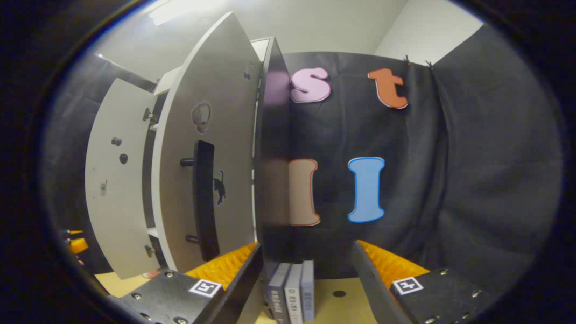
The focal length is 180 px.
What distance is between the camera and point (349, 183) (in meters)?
0.661

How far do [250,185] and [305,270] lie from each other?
34.1 cm

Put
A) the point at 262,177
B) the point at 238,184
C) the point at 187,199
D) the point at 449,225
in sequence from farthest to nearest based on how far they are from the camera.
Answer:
the point at 449,225
the point at 262,177
the point at 238,184
the point at 187,199

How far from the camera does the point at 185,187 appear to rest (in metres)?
0.181

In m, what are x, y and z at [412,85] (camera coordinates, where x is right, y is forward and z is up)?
(0.627, 0.645, 0.474)

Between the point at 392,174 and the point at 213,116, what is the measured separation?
691mm

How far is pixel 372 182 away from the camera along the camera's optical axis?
0.644 metres

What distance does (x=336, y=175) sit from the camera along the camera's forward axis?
673 mm

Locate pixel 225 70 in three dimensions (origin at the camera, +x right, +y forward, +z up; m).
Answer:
(-0.118, 0.256, 0.188)

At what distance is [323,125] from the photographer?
70.0 centimetres

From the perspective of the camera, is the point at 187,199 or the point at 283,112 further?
the point at 283,112

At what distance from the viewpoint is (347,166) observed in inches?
26.31

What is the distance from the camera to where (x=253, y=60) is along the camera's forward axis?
0.368 meters

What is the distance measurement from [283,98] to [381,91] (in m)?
0.474

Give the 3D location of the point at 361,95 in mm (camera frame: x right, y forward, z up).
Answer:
(325, 684, 353)

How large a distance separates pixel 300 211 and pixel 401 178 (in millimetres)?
468

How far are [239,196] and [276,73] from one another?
0.451m

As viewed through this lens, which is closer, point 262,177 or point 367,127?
point 262,177

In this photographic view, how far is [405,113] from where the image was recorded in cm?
64.2

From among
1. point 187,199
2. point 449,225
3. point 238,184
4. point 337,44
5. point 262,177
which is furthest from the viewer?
point 337,44

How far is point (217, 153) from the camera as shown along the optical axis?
0.830 ft

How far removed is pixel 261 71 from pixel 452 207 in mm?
973

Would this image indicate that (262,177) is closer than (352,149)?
Yes
